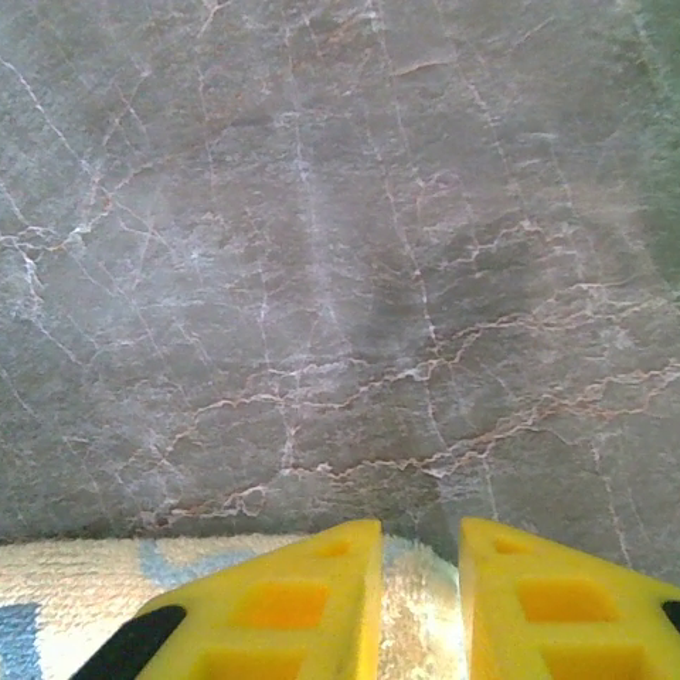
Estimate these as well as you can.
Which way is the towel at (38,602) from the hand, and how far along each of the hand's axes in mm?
left by 67 mm, then down by 12 mm, then back by 3 mm
